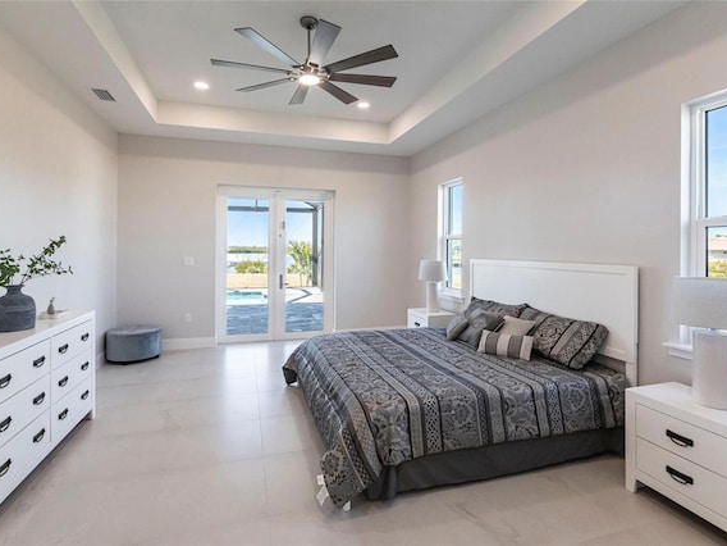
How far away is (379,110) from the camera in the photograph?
4.78m

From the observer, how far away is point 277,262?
560 cm

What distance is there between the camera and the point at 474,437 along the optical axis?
2.14 meters

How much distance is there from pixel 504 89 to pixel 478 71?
1.19 feet

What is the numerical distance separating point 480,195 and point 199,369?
3.70 m

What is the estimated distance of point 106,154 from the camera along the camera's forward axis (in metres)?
4.44

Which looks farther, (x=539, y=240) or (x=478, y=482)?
(x=539, y=240)

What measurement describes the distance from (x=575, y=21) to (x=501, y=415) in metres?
2.52

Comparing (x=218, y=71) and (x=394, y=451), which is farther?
(x=218, y=71)

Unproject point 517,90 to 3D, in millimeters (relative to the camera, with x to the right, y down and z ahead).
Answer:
(1410, -1674, 3539)

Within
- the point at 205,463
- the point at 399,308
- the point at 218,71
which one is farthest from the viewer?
the point at 399,308

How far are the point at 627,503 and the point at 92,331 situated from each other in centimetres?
369

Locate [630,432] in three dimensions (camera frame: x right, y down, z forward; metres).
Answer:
(1.50, 0.89, 2.18)

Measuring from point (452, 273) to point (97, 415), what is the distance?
4.09 m

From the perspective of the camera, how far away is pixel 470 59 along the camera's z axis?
3.40 m

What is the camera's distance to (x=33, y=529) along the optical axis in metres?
1.75

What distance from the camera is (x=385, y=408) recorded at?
2043 mm

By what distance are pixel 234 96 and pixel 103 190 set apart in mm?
1877

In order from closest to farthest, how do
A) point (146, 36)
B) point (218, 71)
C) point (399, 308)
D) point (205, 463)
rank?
1. point (205, 463)
2. point (146, 36)
3. point (218, 71)
4. point (399, 308)

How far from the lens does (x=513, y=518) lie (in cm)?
192

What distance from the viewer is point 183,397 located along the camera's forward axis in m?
3.37

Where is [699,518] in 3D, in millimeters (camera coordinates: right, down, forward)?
(1687, 1233, 1966)

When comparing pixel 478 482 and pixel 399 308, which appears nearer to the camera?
pixel 478 482
